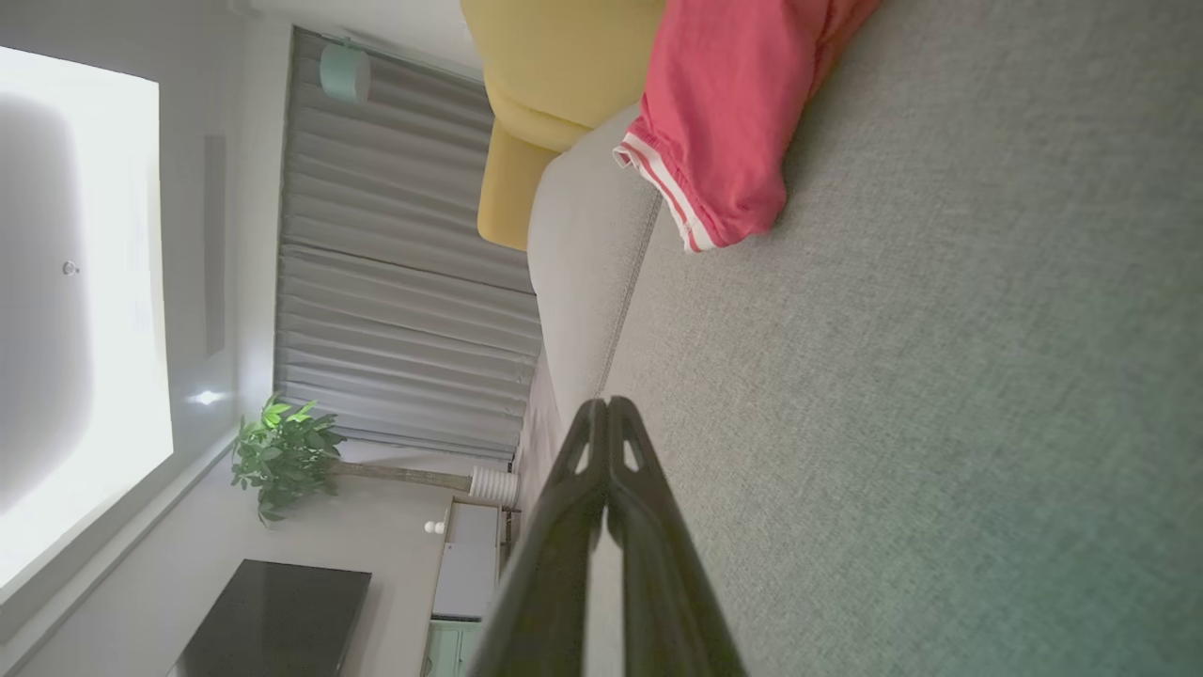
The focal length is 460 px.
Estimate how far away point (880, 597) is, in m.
0.131
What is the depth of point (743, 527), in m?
0.188
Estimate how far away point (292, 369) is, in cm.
369.9
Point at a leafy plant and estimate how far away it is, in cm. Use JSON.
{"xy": [286, 445], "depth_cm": 308.6}
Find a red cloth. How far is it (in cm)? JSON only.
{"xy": [745, 53], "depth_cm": 18.8}
